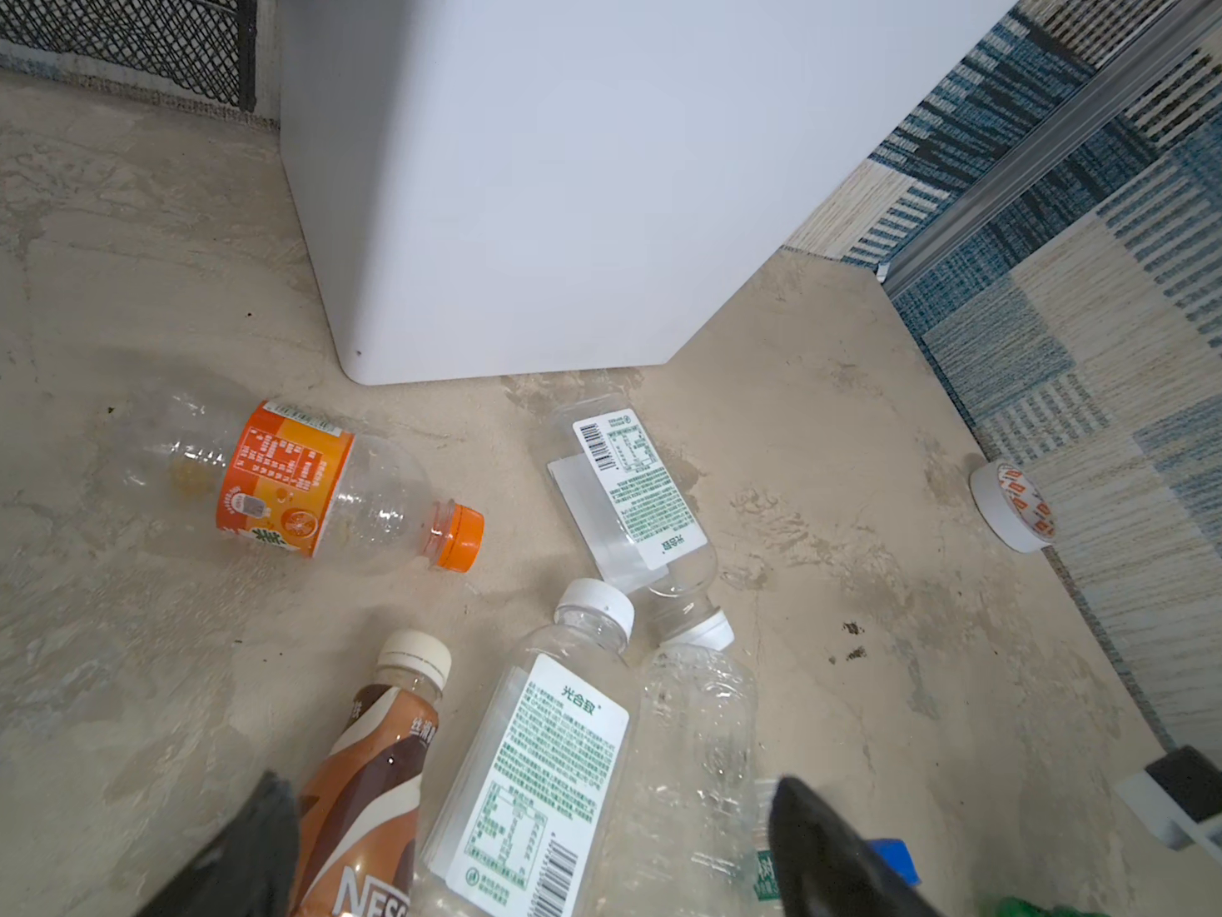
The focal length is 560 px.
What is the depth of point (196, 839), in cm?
21.2
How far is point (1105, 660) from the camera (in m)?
0.548
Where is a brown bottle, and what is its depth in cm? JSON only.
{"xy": [362, 796], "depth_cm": 20.0}
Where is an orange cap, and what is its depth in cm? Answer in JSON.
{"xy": [468, 522], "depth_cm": 27.0}
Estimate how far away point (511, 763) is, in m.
0.234
